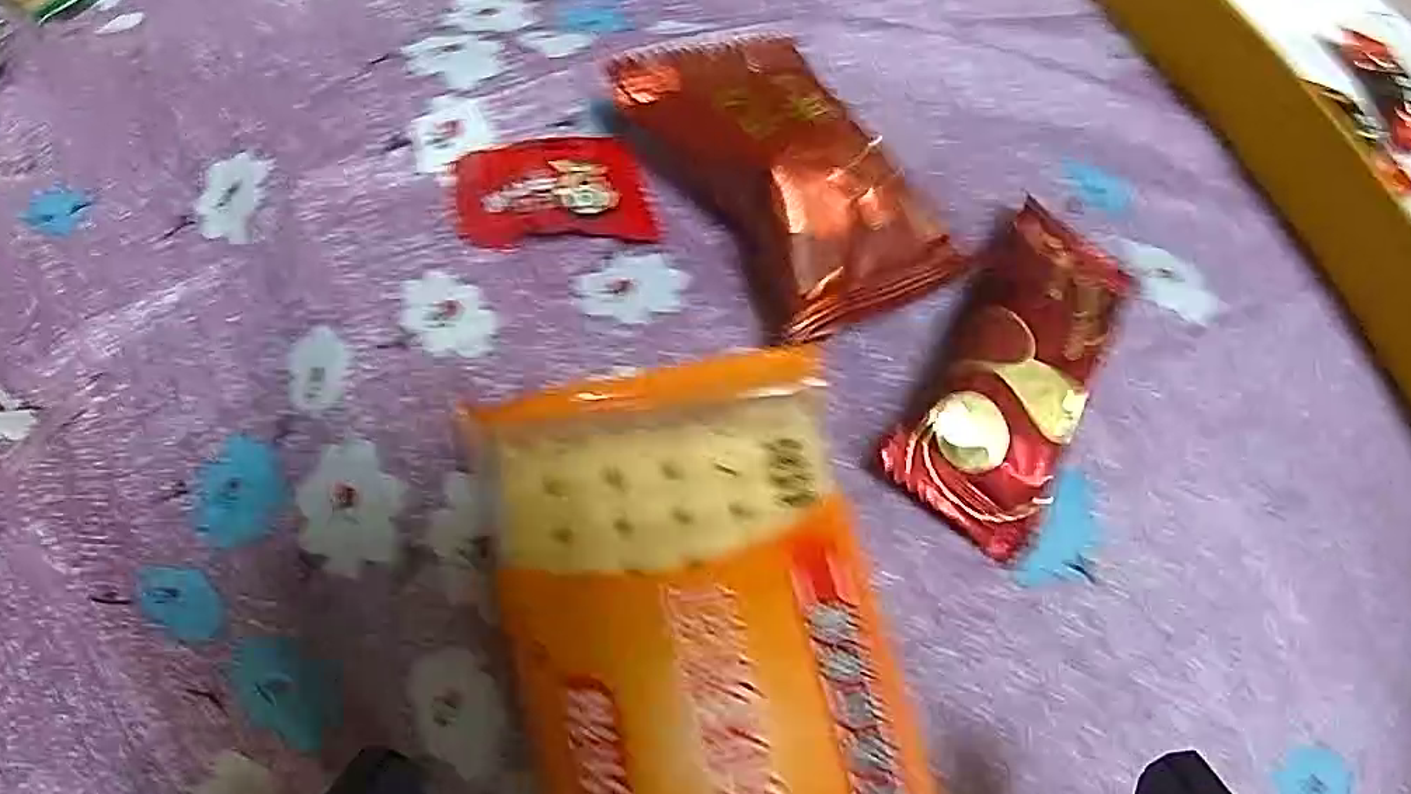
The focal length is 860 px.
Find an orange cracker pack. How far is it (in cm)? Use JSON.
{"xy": [723, 730], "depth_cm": 11.7}
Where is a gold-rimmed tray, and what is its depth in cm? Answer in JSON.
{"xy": [1254, 98], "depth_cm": 20.7}
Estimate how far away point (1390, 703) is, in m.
0.16
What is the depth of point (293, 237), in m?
0.16
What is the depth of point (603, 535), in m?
0.12
